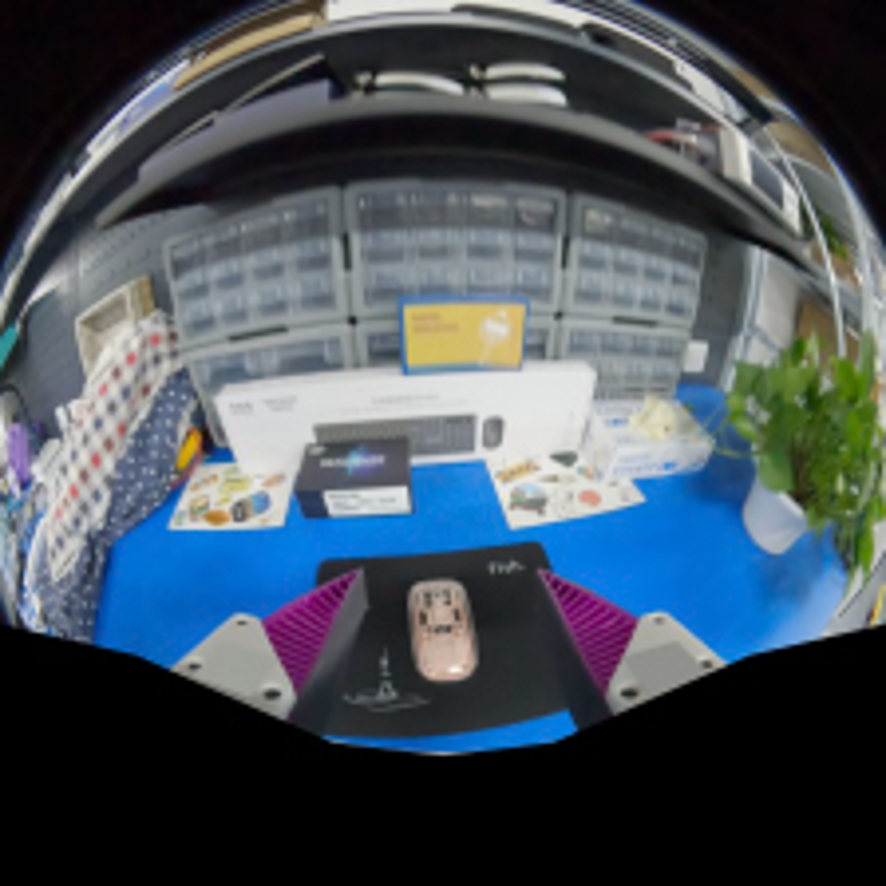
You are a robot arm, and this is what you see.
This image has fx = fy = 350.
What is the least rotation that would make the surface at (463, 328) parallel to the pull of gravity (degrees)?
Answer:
approx. 1°
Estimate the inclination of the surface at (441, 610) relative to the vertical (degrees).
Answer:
approx. 85°
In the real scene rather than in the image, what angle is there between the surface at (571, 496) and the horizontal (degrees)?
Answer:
approx. 2°
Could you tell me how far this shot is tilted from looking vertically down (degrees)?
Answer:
approx. 54°
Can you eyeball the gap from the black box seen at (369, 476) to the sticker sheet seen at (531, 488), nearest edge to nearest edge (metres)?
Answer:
approx. 0.114 meters
